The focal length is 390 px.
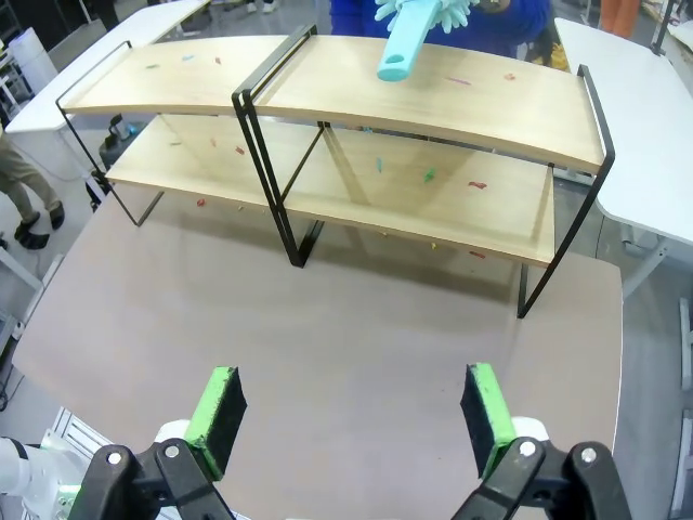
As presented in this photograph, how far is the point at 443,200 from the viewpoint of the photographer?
54.8cm

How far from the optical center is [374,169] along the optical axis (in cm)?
59.4

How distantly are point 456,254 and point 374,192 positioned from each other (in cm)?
21.4

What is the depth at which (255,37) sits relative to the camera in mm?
531

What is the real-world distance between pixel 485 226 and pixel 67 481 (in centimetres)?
91.9

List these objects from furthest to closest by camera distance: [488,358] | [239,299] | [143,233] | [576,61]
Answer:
[576,61], [143,233], [239,299], [488,358]

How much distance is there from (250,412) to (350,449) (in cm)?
16.7

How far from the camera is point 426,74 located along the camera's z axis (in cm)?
42.7

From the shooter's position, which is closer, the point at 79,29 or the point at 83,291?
the point at 83,291

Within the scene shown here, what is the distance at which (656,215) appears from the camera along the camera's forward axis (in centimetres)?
68.2

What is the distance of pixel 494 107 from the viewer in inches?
15.05

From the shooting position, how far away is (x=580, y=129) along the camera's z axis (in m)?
0.359

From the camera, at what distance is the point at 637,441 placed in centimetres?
101.0

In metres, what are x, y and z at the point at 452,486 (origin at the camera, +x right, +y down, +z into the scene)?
(0.152, 0.314, 0.487)

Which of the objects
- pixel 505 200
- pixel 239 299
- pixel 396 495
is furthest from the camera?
pixel 239 299

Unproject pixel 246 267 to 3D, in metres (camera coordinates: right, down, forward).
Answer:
(-0.188, -0.001, 0.719)

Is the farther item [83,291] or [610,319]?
[83,291]

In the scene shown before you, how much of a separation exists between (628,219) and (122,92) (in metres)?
0.987

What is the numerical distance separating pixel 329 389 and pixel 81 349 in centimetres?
51.6

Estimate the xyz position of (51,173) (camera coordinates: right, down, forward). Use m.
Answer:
(-2.336, -0.740, 2.424)

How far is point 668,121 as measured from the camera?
842mm

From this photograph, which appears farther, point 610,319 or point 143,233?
point 143,233

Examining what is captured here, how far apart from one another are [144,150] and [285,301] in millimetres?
429
